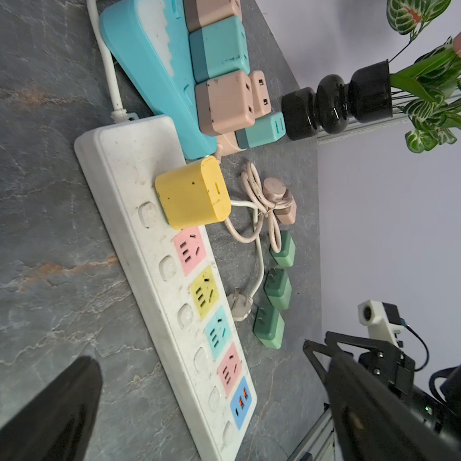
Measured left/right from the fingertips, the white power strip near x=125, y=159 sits 5.6 centimetres to the left.
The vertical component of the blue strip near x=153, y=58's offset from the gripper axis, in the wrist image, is 9.6 centimetres up.
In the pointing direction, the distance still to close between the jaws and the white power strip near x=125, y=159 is 11.5 centimetres.
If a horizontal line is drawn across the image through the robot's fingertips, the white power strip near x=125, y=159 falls above it.
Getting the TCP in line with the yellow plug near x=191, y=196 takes 1.2 centimetres to the left and 1.7 centimetres up.
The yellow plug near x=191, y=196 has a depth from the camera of 18.5 centimetres.
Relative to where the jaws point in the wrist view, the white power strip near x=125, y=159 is 3.9 centimetres up.
